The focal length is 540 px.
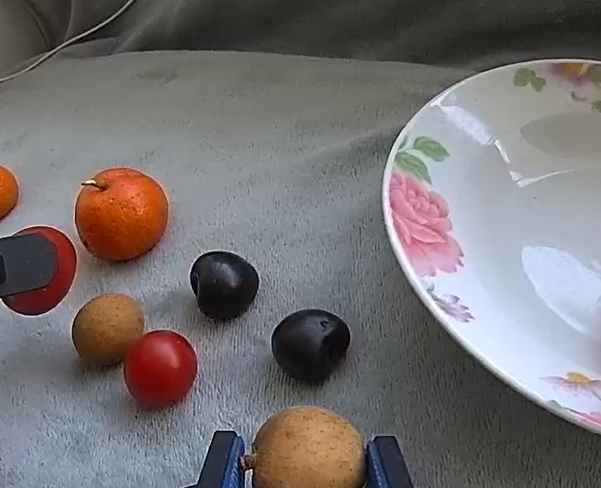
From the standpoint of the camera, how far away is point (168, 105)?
30.3cm

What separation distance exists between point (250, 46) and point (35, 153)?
160 millimetres

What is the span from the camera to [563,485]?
0.124m

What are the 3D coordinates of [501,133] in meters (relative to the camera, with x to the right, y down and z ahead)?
(0.081, -0.047, 0.206)

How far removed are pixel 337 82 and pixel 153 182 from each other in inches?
4.68

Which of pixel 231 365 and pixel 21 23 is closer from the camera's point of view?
pixel 231 365

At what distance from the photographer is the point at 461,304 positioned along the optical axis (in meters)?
0.144

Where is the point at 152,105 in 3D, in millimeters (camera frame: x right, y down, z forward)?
(-88, -85, 308)

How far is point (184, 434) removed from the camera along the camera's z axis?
159 mm

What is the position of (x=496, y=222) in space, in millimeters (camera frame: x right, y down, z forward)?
(70, -9, 185)

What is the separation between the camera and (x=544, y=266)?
0.173 meters

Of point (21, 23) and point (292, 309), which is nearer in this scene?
point (292, 309)

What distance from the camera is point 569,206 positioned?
0.190 meters

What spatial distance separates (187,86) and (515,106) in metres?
0.192

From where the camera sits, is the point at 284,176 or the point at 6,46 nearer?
the point at 284,176

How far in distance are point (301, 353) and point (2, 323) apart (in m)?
0.144

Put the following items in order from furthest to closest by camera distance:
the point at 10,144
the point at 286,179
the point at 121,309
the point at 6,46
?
the point at 6,46 > the point at 10,144 > the point at 286,179 > the point at 121,309

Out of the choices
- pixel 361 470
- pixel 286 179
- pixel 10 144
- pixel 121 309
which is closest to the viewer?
pixel 361 470

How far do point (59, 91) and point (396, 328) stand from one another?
1.042 ft

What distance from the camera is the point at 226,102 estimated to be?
290mm

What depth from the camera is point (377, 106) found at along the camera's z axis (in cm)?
25.9

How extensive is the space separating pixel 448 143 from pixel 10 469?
0.202 meters

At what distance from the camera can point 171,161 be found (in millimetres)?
264
